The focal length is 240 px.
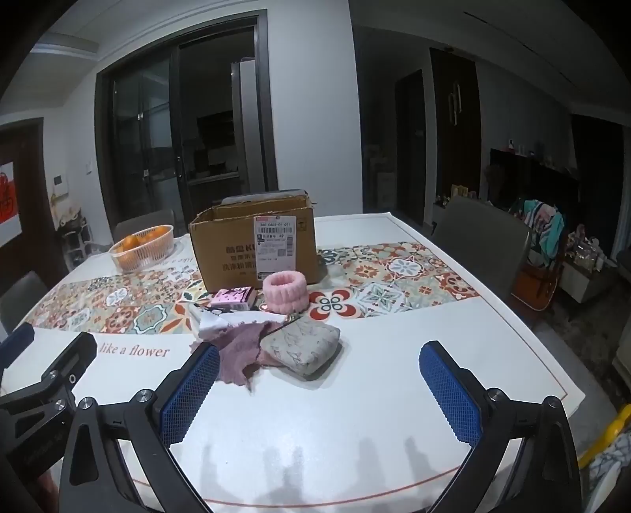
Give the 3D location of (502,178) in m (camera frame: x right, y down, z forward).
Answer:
(2.122, -1.085, 2.068)

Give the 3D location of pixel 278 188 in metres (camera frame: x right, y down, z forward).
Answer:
(-0.282, -0.579, 1.605)

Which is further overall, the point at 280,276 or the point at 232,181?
the point at 232,181

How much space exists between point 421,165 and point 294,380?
3126mm

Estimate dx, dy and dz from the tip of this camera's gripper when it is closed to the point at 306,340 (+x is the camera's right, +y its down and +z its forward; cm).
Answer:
(-1.7, 5.0, 17.0)

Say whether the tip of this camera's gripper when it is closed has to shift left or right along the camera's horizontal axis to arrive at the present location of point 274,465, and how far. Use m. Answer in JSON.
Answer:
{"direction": "left", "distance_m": 0.045}

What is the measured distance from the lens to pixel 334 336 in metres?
0.308

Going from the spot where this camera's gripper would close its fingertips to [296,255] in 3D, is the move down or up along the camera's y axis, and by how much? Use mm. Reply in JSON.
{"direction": "up", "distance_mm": 67}

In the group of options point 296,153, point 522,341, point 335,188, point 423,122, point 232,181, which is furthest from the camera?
point 232,181

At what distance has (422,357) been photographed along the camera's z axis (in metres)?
0.104

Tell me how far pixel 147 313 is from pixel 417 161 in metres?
3.275

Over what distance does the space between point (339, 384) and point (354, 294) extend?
0.651 feet

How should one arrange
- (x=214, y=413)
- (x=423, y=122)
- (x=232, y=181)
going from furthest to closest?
(x=232, y=181), (x=423, y=122), (x=214, y=413)

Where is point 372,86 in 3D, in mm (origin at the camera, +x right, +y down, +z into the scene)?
(821, -2839, 2870)

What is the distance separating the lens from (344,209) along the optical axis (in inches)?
67.48

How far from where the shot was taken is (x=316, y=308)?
0.411m

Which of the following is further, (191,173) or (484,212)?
(191,173)

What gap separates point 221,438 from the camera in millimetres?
206

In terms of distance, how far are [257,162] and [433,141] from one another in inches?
78.35

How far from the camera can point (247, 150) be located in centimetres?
162.0

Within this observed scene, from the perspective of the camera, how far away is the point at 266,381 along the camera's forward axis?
0.923ft

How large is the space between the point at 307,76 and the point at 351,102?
0.353 meters

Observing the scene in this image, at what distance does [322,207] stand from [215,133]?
2698mm

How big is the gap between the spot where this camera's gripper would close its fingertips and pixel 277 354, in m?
0.168

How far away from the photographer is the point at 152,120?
1.296 meters

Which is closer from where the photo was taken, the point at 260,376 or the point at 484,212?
the point at 260,376

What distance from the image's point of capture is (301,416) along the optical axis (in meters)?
0.235
